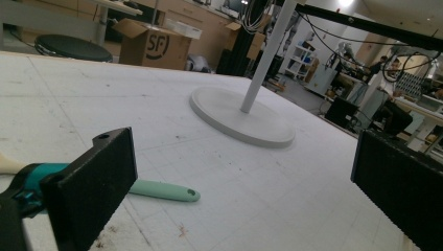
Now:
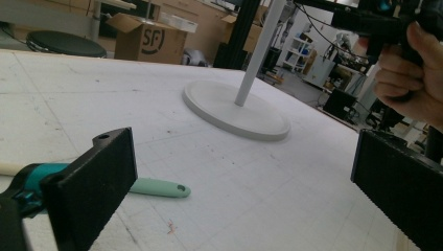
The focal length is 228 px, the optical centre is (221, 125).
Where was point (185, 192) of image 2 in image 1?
[195, 197]
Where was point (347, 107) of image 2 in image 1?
[349, 115]
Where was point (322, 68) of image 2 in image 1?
[324, 76]
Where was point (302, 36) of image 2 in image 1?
[304, 44]
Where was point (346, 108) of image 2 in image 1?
[348, 116]
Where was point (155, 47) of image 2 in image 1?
[159, 52]
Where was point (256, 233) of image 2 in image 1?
[264, 239]
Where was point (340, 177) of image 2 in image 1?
[343, 185]
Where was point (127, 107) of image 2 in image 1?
[137, 111]
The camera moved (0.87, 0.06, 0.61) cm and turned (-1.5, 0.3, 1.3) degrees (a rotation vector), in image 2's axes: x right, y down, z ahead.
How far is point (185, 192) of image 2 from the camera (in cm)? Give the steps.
Same point in image 1: (195, 197)
Lens distortion: small
With the camera's turn undone = (195, 197) rotated by (1.5, -0.3, -1.3) degrees = (196, 191)
Shift in x = 196 − 185 = 11 px
Pixels from centre = 196 − 221 = -25 px
Depth = (focal length × move right − pixels from centre × move ahead) / shift = (228 × 0.87 − (-25) × 0.61) / 11 = (198.36 − (-15.25)) / 11 = 213.61 / 11 = 19.4 cm
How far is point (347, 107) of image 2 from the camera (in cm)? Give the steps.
Same point in image 1: (349, 115)
Lens distortion: small
With the camera's turn undone = (349, 115) rotated by (1.5, -0.3, -1.3) degrees = (347, 106)
Shift in y = 106 − 107 = -1 px, too small to triangulate
Depth by eye ≈ 282.1 cm
